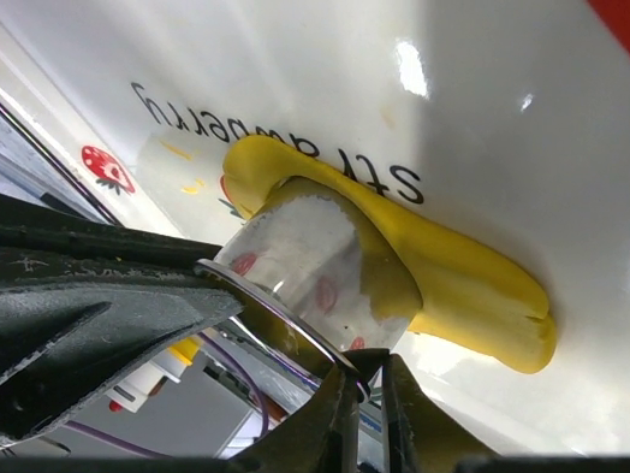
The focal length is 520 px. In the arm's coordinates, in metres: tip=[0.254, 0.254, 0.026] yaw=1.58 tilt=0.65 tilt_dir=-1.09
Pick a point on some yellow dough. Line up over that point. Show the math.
Yellow dough: at (483, 312)
Spot straight below the gripper: (403, 313)
Offset right in the picture ~ 0.021 m
Offset up in the picture ~ 0.029 m
Picture right, in the arm's axes = (cos(yaw), sin(yaw)) = (cos(1.58), sin(1.58)) = (-0.009, 1.000)
Picture up, in the arm's axes = (-sin(yaw), cos(yaw)) = (-1.000, -0.009)
Move = offset right * picture right + offset up * picture up = 0.021 * (-0.009, 1.000) + 0.029 * (-1.000, -0.009) = (-0.029, 0.021) m
Goal = tip + move = (0.254, 0.254) + (-0.029, 0.021) = (0.225, 0.275) m
Length of the move = sqrt((-0.029)**2 + 0.021**2) = 0.036 m
Lined up to begin with (within 0.02 m)? 0.036 >= 0.02, so no
